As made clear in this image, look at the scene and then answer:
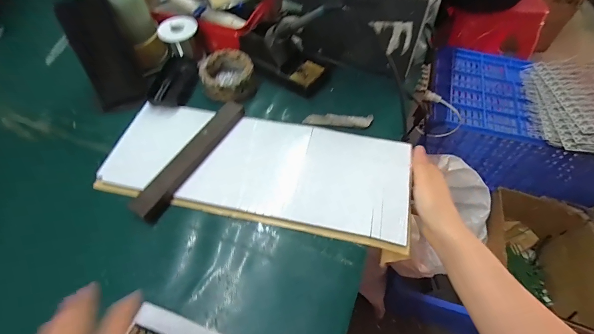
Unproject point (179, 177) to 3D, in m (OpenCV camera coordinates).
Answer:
(-0.156, 0.014, 0.413)

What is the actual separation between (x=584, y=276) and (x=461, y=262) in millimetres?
794

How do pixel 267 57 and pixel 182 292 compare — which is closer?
pixel 182 292

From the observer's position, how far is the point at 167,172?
1.364 feet

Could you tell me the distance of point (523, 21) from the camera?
1.16 metres

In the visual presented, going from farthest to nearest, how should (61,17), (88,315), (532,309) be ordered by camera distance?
(61,17) > (532,309) > (88,315)

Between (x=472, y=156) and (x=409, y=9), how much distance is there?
2.188 ft

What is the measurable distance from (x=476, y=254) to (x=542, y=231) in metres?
0.87

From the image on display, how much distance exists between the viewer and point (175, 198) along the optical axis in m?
0.41

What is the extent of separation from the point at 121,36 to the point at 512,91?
3.395 feet

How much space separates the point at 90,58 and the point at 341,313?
504 millimetres

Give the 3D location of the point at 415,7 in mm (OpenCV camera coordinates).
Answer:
(162, -218, 425)

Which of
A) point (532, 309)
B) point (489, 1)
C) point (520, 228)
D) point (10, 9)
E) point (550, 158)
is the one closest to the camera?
point (532, 309)

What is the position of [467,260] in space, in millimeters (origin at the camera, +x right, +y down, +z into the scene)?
(180, 99, 328)

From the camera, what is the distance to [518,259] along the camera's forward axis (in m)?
0.99

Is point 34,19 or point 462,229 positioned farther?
point 34,19

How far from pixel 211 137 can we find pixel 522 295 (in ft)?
1.34

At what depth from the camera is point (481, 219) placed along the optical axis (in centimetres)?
83.4

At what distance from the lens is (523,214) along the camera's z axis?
973mm

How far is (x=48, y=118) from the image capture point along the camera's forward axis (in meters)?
0.48

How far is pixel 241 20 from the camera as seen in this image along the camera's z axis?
0.55m

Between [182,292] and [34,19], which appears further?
[34,19]

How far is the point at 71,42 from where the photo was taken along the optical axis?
45.3cm
